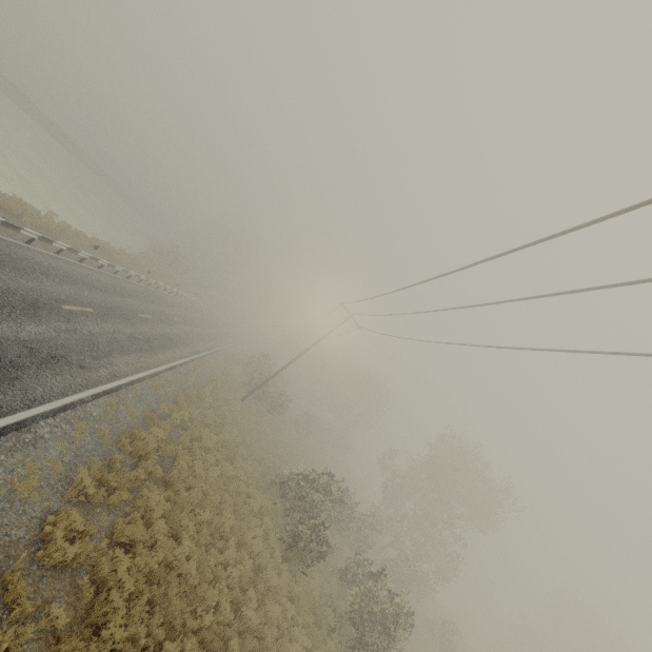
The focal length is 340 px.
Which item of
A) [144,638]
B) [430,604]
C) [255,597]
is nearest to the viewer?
[144,638]

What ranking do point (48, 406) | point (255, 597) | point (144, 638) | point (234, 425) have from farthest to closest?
point (234, 425) → point (255, 597) → point (48, 406) → point (144, 638)

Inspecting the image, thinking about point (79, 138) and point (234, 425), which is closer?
point (234, 425)

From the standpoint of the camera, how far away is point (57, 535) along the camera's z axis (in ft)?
21.1

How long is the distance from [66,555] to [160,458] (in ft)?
19.5

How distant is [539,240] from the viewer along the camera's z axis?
6.11 m

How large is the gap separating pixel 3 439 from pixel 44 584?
3135mm

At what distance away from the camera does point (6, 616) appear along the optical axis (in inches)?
203

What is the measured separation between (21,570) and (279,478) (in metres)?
14.5

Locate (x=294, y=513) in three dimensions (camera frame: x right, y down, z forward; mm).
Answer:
(-1865, 10900, 19456)

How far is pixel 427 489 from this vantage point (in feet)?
108

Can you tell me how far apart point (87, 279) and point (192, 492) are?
12.5 meters

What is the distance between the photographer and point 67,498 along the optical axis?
7.54 m

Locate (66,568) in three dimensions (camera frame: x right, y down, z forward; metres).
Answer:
(-4.96, 4.63, 6.36)

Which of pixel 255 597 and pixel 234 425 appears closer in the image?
pixel 255 597

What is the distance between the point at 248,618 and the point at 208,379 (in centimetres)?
1675

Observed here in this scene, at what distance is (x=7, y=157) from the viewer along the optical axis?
2348 cm

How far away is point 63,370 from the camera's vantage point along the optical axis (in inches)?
407

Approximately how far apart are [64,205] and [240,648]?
31709 mm

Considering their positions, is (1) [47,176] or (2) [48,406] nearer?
(2) [48,406]

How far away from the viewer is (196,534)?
10.8m

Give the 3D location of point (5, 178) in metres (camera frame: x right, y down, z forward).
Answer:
(-19.20, -8.81, 20.13)
